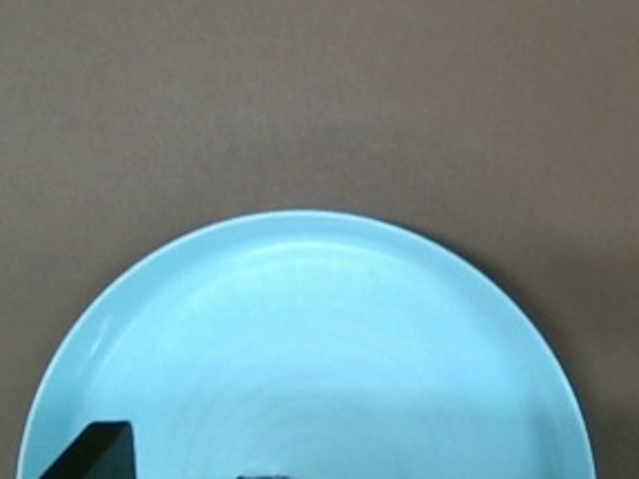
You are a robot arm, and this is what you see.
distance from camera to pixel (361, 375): 29.5 centimeters
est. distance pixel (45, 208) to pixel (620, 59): 20.6 centimeters
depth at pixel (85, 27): 31.2 centimeters
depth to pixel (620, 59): 27.5 centimeters
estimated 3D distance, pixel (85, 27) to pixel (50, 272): 8.7 centimeters
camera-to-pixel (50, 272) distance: 31.9 centimeters
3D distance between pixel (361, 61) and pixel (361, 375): 10.6 centimeters
